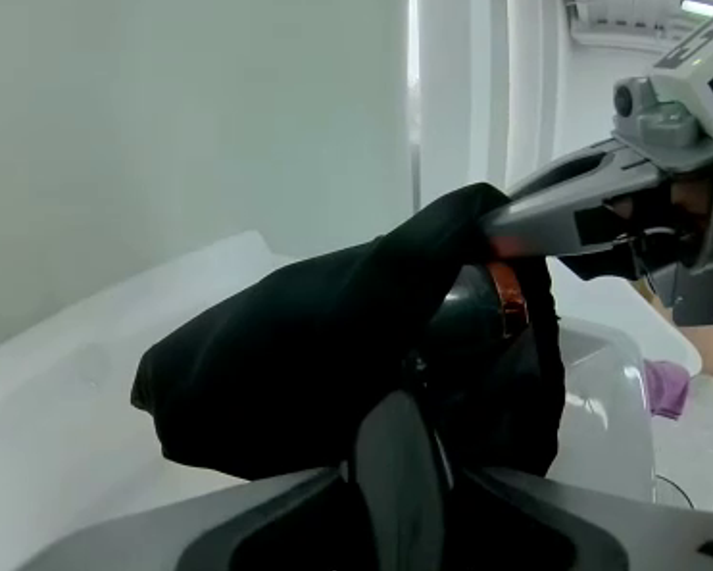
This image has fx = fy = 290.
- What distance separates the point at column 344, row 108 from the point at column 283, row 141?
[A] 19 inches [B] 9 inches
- [B]
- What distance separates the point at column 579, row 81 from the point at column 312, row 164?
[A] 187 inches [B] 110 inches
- [B]
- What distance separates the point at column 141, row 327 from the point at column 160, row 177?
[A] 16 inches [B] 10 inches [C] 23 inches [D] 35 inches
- [B]
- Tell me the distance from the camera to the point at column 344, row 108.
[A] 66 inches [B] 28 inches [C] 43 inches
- [B]
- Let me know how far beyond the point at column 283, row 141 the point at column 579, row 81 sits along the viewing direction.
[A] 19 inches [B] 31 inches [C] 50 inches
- [C]
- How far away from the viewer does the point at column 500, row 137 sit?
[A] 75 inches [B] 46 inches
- [B]
